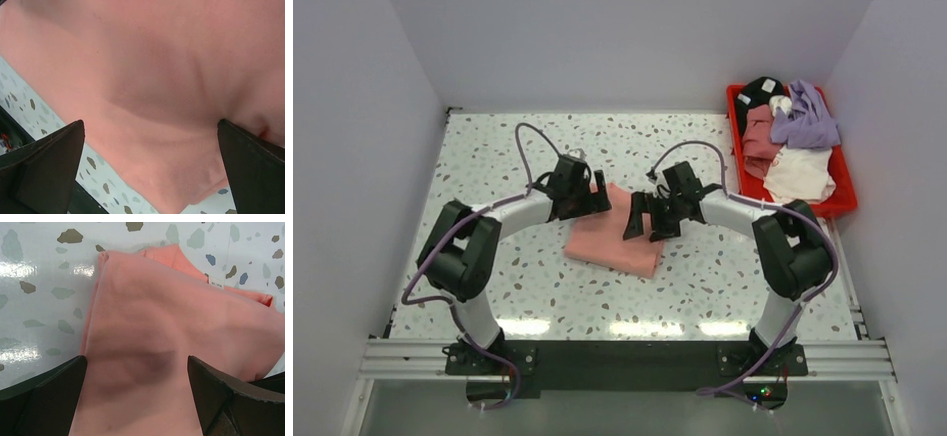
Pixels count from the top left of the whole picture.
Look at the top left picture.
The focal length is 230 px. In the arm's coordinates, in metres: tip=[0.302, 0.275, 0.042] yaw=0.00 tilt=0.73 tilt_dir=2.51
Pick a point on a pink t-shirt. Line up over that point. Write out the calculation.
Pink t-shirt: pixel (166, 59)
Going straight down, the gripper lands at: (167, 113)
Offset right in the picture ≈ -0.002 m
Offset up in the picture ≈ 0.039 m
Picture right, in the arm's axes = (cos(yaw), sin(yaw)) = (cos(0.00), sin(0.00)) = (1.000, 0.000)
Picture up, in the arm's axes = (-sin(yaw), cos(yaw)) = (0.000, 1.000)
Move = offset right × picture right + offset up × picture up = -0.002 × (1.000, 0.000) + 0.039 × (0.000, 1.000) = (-0.002, 0.039) m
Target = tip + move = (0.302, 0.275) + (-0.002, 0.039) = (0.300, 0.314) m
Length of the move = √((-0.002)² + 0.039²) = 0.039 m
Lined up before moving (within 0.02 m)? 0.039 ≥ 0.02, so no
